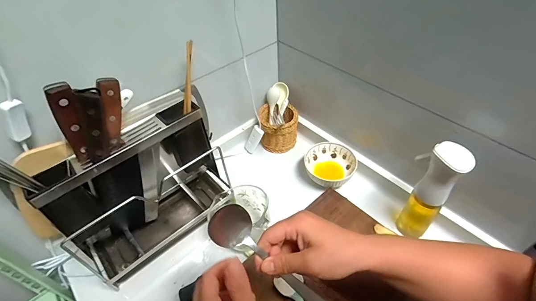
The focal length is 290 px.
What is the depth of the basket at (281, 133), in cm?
75.4
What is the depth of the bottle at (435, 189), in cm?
51.5
